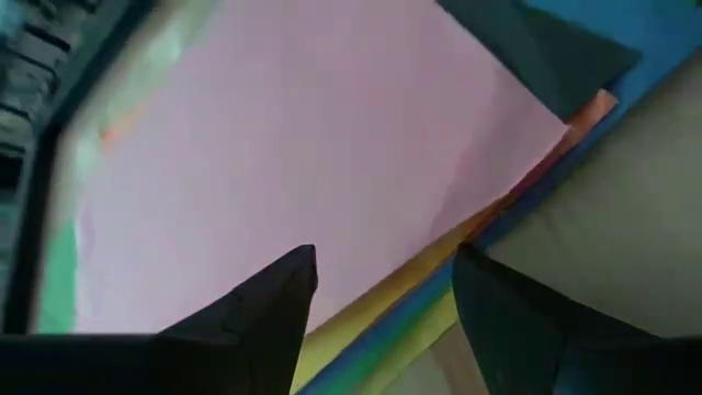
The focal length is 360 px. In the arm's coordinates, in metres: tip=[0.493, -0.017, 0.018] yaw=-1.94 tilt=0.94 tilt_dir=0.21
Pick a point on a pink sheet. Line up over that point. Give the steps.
Pink sheet: at (340, 126)
Going straight down, the gripper lands at: (407, 268)
Error right in the image ≈ -0.028 m
Error up in the image ≈ 0.066 m
Image right, in the arm's axes = (cos(yaw), sin(yaw)) = (cos(-1.94), sin(-1.94)) = (-0.361, -0.933)
Image up, in the arm's axes = (-sin(yaw), cos(yaw)) = (0.933, -0.361)
Move = error right · image right + error up · image up = -0.028 · (-0.361, -0.933) + 0.066 · (0.933, -0.361) = (0.072, 0.002) m
Target = tip + move = (0.493, -0.017) + (0.072, 0.002) = (0.565, -0.015) m
Length of the move = √(0.072² + 0.002²) = 0.072 m
Lined up before moving (within 0.02 m)? 0.072 ≥ 0.02, so no
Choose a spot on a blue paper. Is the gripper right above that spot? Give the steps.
Blue paper: at (654, 25)
Going straight down, the gripper lands at: (407, 268)
Error right in the image ≈ 0.080 m
Error up in the image ≈ 0.057 m
Image right, in the arm's axes = (cos(yaw), sin(yaw)) = (cos(-1.94), sin(-1.94)) = (-0.361, -0.933)
Image up, in the arm's axes = (-sin(yaw), cos(yaw)) = (0.933, -0.361)
Move = error right · image right + error up · image up = 0.080 · (-0.361, -0.933) + 0.057 · (0.933, -0.361) = (0.024, -0.095) m
Target = tip + move = (0.493, -0.017) + (0.024, -0.095) = (0.517, -0.112) m
Length of the move = √(0.024² + (-0.095)²) = 0.098 m
Lined up (within 0.02 m)? 0.098 ≥ 0.02, so no
